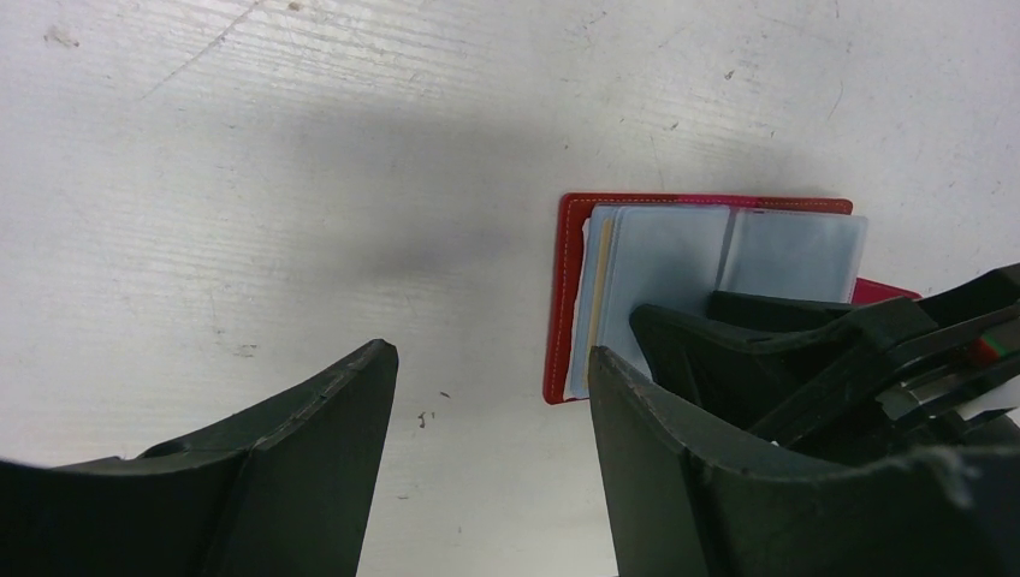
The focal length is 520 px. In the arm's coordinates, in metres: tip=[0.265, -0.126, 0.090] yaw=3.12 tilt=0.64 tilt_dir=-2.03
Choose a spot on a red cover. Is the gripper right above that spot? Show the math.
Red cover: at (579, 203)
Where the gripper would land: (439, 276)
Error right in the image: about 0.062 m
Error up in the image: about 0.030 m
Image right, in the arm's axes = (cos(yaw), sin(yaw)) = (cos(3.12), sin(3.12)) = (-1.000, 0.022)
Image up, in the arm's axes = (-sin(yaw), cos(yaw)) = (-0.022, -1.000)
Move = error right * image right + error up * image up = 0.062 * (-1.000, 0.022) + 0.030 * (-0.022, -1.000) = (-0.063, -0.029) m
Goal = tip + move = (0.265, -0.126) + (-0.063, -0.029) = (0.202, -0.155) m
Distance to move = sqrt((-0.063)^2 + (-0.029)^2) = 0.069 m
Lined up (within 0.02 m)? 0.069 >= 0.02, so no
